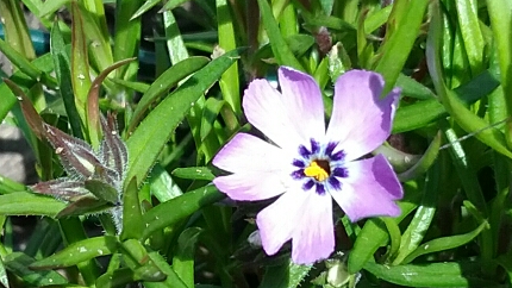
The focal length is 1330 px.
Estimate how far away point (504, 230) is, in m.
0.152
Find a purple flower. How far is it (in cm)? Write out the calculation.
Location: (313, 158)
Opposite edges: (263, 246), (363, 70)
Size in pixels = √((363 − 263)² + (246 − 70)²) = 202 px
Physical size ≈ 2.2 cm
Distance from the camera = focal length × physical size ÷ size in pixels = 1330 × 2.2 ÷ 202 = 14.5 cm
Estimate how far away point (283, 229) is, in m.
0.140
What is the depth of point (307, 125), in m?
0.146
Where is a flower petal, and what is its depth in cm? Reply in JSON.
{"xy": [361, 113], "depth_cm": 13.8}
